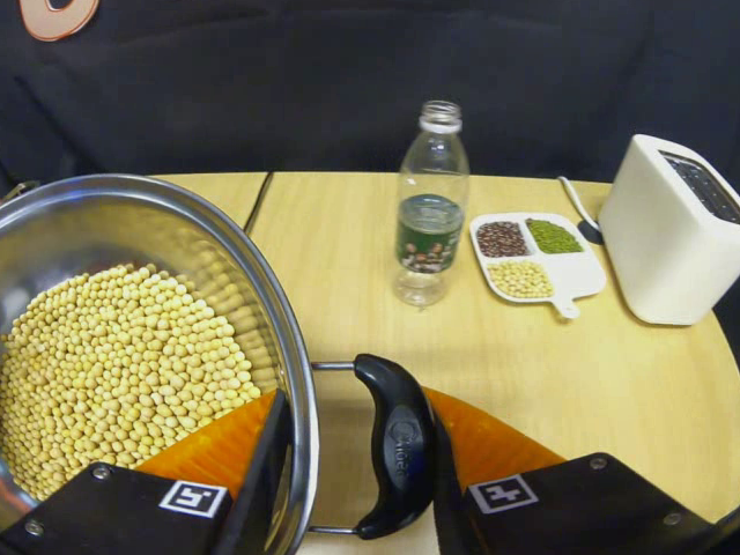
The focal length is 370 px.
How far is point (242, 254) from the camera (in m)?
0.146
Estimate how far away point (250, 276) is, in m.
0.141
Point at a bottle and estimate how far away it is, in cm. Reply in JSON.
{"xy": [435, 163], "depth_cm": 26.3}
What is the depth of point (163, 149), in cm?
61.4
